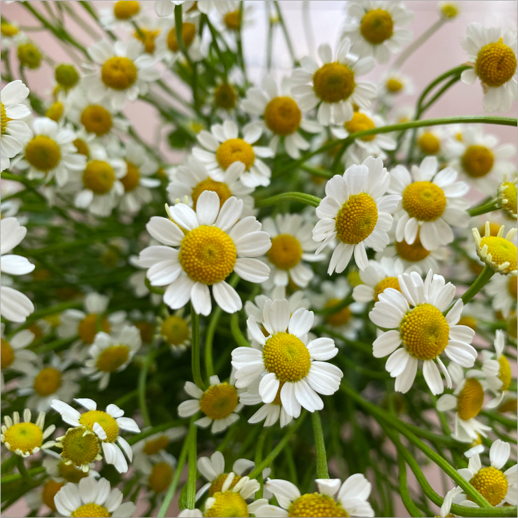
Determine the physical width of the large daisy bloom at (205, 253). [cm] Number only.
1.9

